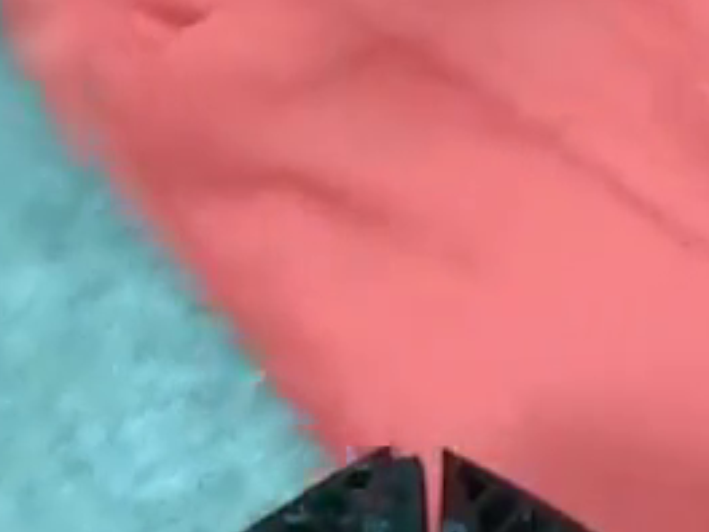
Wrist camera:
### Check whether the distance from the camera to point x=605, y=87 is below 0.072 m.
No.

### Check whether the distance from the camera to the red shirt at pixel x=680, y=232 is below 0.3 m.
Yes.

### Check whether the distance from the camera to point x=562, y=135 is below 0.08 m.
No.

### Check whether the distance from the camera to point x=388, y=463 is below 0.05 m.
No.

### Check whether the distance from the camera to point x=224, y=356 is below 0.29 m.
Yes.

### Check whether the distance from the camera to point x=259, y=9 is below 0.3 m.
Yes.

